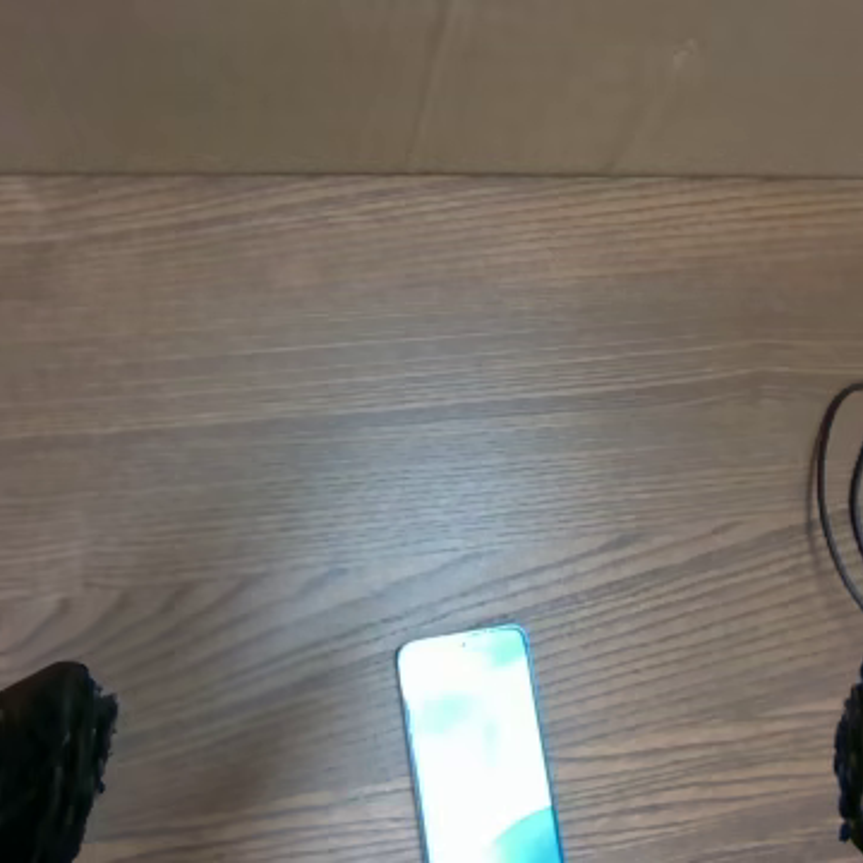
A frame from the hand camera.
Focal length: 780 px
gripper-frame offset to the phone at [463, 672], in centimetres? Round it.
Shift 1 cm to the left, 24 cm down and 27 cm forward.
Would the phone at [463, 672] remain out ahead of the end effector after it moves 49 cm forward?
no
